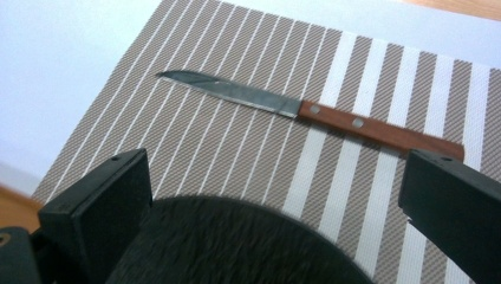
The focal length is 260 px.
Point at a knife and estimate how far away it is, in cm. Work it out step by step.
Location: (395, 137)
Edge pixels: (165, 71), (462, 158)
Apparent size = √((462 - 165)² + (158 - 71)²) = 309 px
Real size ≈ 19.8 cm
Depth = focal length × real size / apparent size = 260 × 19.8 / 309 = 16.7 cm
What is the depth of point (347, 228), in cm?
14.4
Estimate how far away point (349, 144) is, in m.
0.161
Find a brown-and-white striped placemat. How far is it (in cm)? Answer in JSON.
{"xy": [228, 150], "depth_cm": 16.5}
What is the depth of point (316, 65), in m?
0.184
